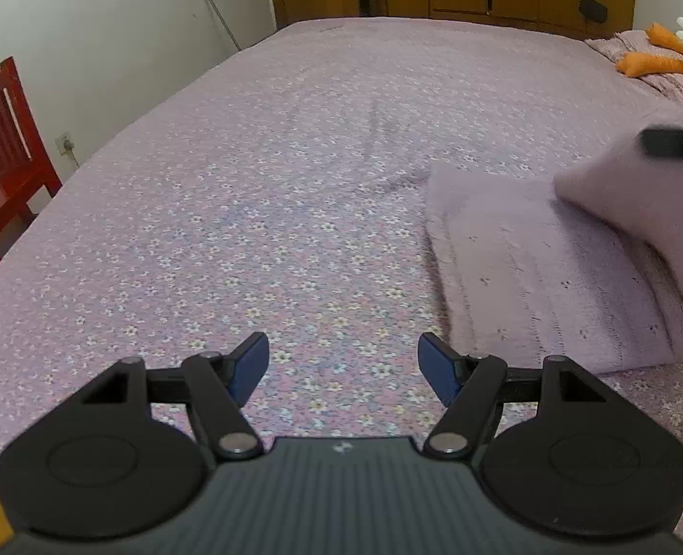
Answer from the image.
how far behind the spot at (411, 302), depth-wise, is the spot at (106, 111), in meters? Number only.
1.388
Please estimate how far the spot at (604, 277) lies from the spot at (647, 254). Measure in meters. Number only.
0.070
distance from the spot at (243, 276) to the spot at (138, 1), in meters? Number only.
2.581
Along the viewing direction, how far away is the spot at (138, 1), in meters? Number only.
1.605
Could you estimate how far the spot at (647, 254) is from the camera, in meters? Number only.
0.285
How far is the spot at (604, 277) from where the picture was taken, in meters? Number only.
0.295
